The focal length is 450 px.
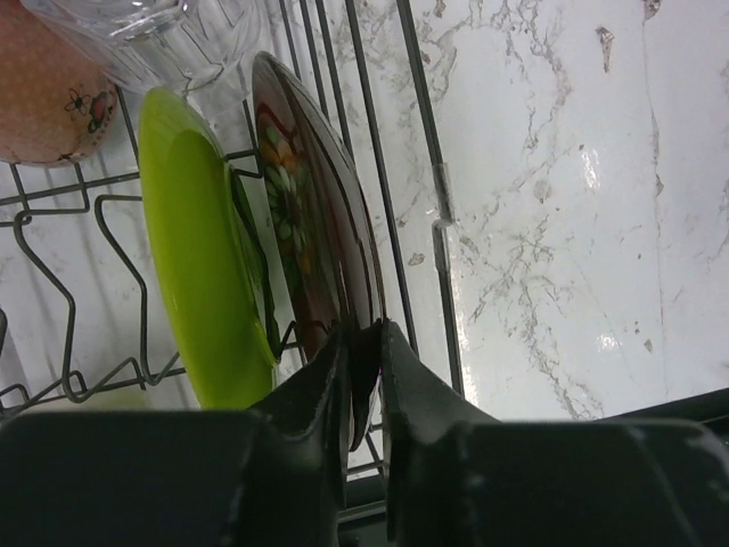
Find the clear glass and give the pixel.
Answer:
[172,39]

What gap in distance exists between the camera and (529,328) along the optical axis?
11.75 inches

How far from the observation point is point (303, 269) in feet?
0.513

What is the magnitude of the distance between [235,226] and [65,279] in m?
0.158

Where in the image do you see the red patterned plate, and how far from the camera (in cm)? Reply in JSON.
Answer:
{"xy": [302, 194], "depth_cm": 14.2}

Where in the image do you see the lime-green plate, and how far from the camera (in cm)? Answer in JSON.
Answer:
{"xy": [199, 286], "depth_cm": 13.0}

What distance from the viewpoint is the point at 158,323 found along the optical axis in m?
0.265

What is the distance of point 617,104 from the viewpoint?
0.283 metres

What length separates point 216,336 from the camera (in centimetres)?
13.5

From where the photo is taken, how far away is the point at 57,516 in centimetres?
3.0

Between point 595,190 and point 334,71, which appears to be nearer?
point 334,71

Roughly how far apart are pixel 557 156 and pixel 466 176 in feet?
0.201

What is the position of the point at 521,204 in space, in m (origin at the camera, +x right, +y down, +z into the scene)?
(0.096, -0.045, 0.284)

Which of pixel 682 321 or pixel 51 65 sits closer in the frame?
pixel 51 65

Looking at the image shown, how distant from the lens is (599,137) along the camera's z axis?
285 mm

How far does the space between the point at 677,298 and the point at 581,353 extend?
7.9 cm

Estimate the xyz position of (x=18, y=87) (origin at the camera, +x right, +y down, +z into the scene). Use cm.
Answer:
(-12.4, -6.6, 15.6)

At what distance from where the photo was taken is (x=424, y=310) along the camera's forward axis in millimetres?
286

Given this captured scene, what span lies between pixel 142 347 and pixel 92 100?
0.457 feet

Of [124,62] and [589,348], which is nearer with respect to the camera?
[124,62]
